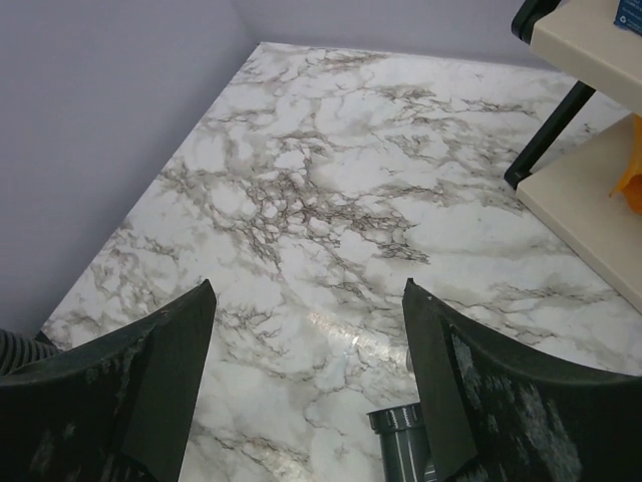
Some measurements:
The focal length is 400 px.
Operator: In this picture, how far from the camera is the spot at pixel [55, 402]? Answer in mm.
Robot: Roughly 61 mm from the viewpoint.
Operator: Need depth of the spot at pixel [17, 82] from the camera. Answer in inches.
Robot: Approximately 22.3 in.
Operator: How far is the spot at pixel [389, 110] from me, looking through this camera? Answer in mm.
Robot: Somewhere near 617 mm.
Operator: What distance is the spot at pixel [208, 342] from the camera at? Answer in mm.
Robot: The camera is 139 mm from the spot at pixel [208, 342].
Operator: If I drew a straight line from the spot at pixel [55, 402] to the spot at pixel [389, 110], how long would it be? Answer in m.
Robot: Best guess: 0.620 m.
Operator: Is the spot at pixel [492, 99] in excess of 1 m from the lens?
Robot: no
